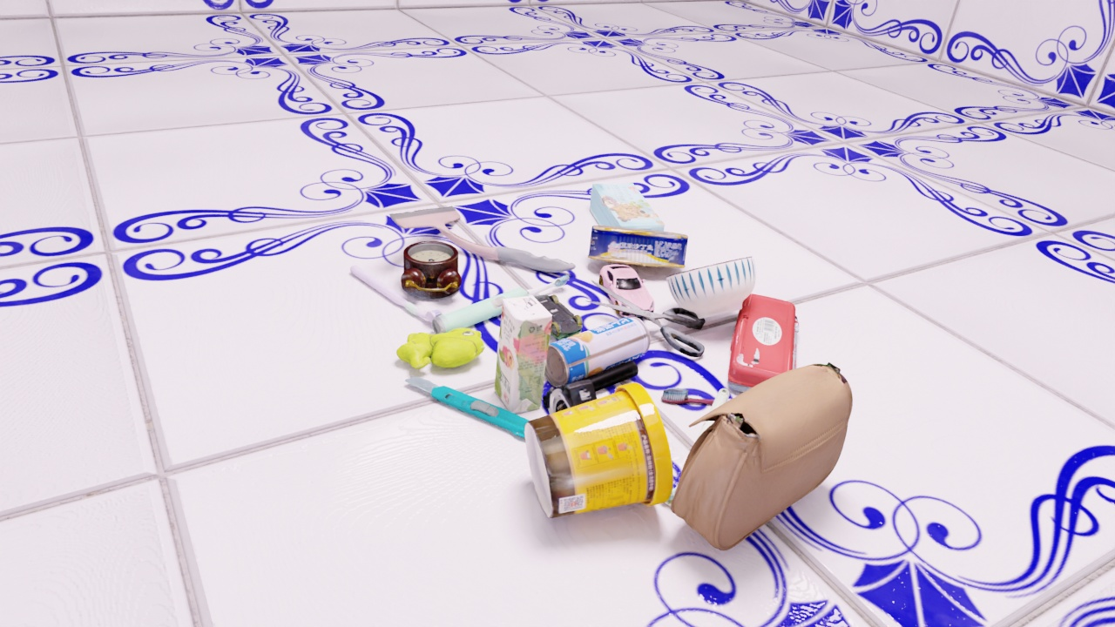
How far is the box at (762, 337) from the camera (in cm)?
102.5
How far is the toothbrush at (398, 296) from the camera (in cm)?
107.6
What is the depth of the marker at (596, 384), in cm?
93.3
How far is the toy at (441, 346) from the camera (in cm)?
96.2
